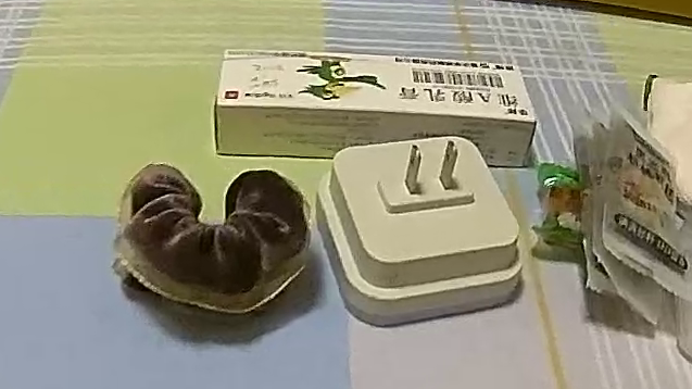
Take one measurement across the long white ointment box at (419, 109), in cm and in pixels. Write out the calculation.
Real size ≈ 12.3 cm
Endpoints: (214, 101), (533, 114)
Size in pixels = √((533 - 214)² + (114 - 101)²) = 319 px
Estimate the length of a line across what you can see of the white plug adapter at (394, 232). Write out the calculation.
Real size ≈ 6.3 cm
Endpoints: (330, 243), (513, 212)
Size in pixels = √((513 - 330)² + (243 - 212)²) = 186 px
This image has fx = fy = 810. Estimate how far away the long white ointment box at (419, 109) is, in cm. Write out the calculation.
Depth = focal length · real size / size in pixels = 810 · 12.3 / 319 = 31.2 cm
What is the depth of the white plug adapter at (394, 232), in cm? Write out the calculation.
Depth = focal length · real size / size in pixels = 810 · 6.3 / 186 = 27.4 cm
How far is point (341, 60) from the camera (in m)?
0.319
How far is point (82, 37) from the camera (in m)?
0.360
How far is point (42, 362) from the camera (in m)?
0.247
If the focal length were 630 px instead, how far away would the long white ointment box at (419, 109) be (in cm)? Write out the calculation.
Depth = focal length · real size / size in pixels = 630 · 12.3 / 319 = 24.3 cm
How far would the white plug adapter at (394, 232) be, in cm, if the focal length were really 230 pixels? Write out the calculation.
Depth = focal length · real size / size in pixels = 230 · 6.3 / 186 = 7.8 cm
